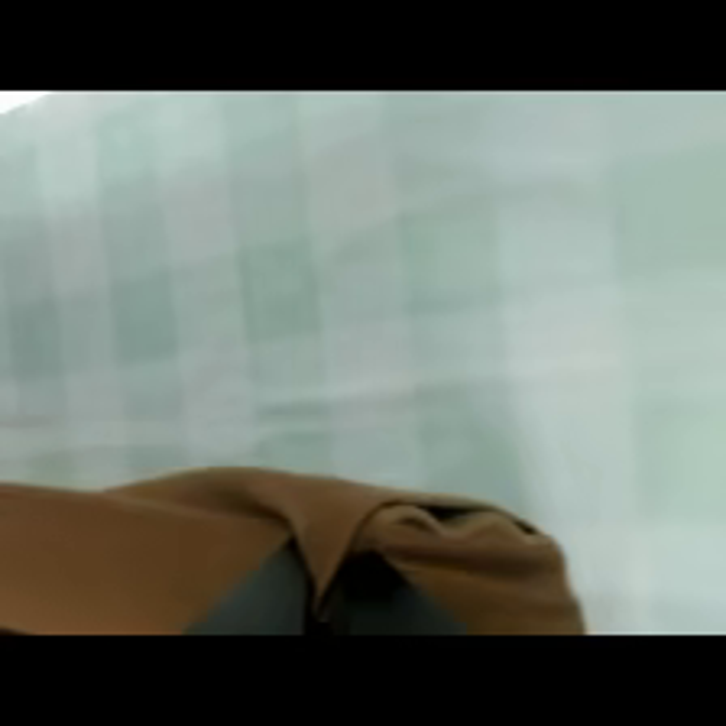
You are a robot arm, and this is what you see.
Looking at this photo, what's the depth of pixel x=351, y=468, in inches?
Looks like 12.7 in.

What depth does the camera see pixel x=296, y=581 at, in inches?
6.1 in or so.

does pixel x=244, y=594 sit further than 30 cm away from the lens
no

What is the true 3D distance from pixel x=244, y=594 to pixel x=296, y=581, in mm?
I'd say 13 mm.

